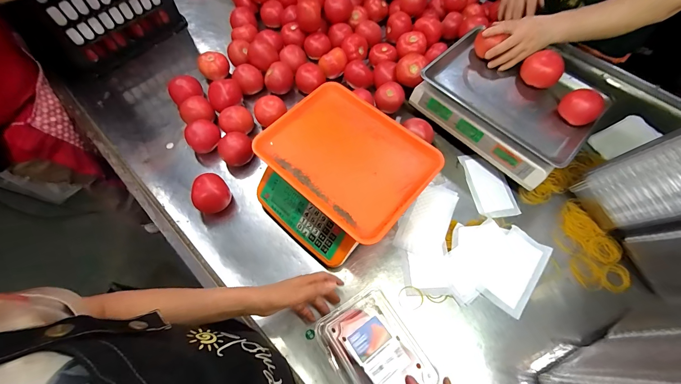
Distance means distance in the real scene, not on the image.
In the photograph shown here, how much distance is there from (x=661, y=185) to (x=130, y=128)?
42.38 inches

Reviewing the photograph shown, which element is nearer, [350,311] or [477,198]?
[350,311]

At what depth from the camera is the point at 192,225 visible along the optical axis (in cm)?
60.5

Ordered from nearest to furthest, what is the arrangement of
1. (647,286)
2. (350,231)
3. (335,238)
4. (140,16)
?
(350,231), (335,238), (647,286), (140,16)

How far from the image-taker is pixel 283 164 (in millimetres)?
540

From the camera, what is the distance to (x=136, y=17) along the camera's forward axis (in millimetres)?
804

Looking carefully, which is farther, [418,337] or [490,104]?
[490,104]

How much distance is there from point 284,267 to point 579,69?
952 mm

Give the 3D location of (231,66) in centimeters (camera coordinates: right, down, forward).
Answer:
(-29.4, -33.9, 77.8)

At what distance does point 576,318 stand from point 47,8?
4.249 feet

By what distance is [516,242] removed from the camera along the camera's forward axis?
1.896ft

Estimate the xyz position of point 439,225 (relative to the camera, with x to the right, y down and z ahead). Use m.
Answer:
(0.205, 0.068, 0.596)

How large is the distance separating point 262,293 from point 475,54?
0.682 meters

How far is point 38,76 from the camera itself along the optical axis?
719 mm

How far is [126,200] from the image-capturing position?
1.033 meters

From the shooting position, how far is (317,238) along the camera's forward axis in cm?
54.9

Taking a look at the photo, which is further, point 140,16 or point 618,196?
point 140,16

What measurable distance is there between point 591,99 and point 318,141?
0.543m

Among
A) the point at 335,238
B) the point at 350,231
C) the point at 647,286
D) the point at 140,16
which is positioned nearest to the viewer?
the point at 350,231

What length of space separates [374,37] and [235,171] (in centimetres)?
53.2

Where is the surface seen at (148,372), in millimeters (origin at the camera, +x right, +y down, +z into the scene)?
(-147, 137, 220)

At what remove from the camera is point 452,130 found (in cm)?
66.2

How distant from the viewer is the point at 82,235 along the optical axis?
144.5cm
